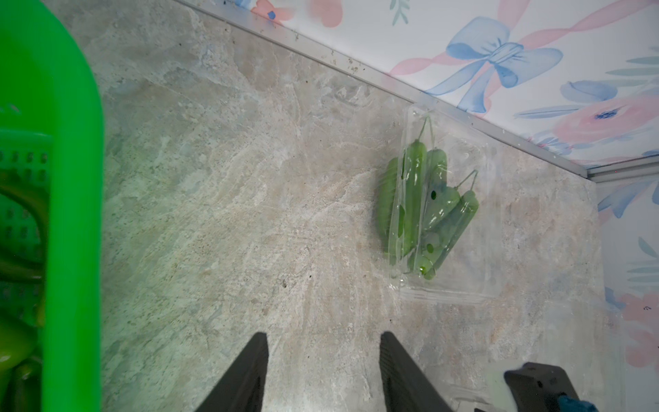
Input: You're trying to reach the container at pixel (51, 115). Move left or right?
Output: left
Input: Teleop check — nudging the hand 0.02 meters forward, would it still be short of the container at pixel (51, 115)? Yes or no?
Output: yes
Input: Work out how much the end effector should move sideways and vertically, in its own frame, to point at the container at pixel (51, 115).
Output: left 0.112 meters / up 0.078 meters
